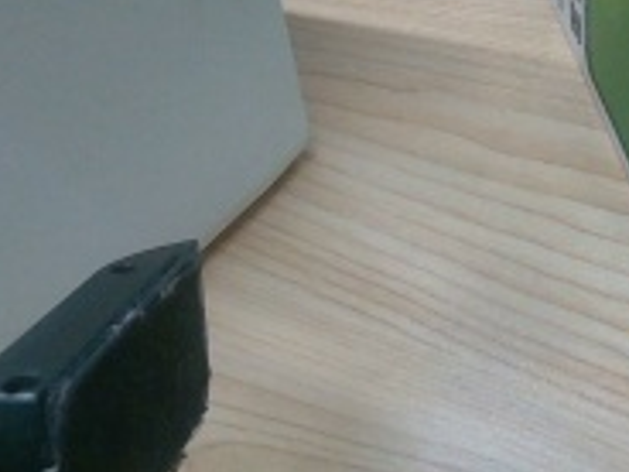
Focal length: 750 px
[request] How much farther from the viewer is the point at (210, 254) than the point at (128, 388)?
[reply] 4.7 inches
[request] Where along the depth axis is the point at (411, 295), counting from the camera?
[reply] 6.7 inches
[request] Which of the two, the point at (603, 340) or the point at (237, 210), is further from the camera?
[reply] The point at (237, 210)
[request] What's the camera's distance to the point at (620, 200)?
[reply] 7.0 inches
[request] How far is the point at (227, 299) from where the picture was taken?
[reply] 7.2 inches
